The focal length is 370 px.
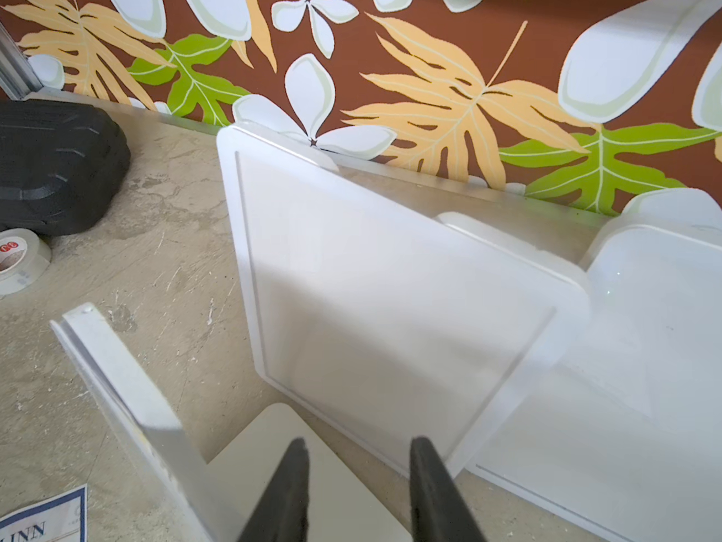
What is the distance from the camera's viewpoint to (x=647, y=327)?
16.0 centimetres

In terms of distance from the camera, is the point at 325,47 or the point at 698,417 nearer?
the point at 698,417

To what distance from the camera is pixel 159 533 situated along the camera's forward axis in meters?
0.271

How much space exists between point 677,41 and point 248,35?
40.5cm

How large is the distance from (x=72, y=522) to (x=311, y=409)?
181 millimetres

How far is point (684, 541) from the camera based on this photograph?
0.240 m

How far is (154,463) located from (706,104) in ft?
1.516

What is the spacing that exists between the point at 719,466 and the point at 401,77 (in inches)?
14.59

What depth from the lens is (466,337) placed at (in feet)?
0.539

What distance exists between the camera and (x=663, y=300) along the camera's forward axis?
15.0cm

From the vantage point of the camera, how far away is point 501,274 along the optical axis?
134 millimetres

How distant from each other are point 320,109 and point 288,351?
30.5cm

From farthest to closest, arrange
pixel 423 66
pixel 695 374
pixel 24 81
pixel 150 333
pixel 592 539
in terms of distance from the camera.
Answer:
1. pixel 24 81
2. pixel 423 66
3. pixel 150 333
4. pixel 592 539
5. pixel 695 374

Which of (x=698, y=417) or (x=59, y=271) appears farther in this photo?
(x=59, y=271)

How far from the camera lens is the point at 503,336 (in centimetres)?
15.3

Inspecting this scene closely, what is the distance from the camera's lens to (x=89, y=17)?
0.446 m

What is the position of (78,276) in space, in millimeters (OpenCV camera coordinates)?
(-286, 4, 373)

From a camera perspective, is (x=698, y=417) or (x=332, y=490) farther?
(x=332, y=490)

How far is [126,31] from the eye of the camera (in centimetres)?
44.5

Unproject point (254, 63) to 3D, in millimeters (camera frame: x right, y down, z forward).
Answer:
(-128, -231, 429)

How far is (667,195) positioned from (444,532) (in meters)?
0.476

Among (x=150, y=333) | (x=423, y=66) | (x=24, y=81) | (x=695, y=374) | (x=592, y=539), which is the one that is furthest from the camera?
(x=24, y=81)

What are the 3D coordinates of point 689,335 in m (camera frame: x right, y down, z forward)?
(0.134, 0.024, 0.155)
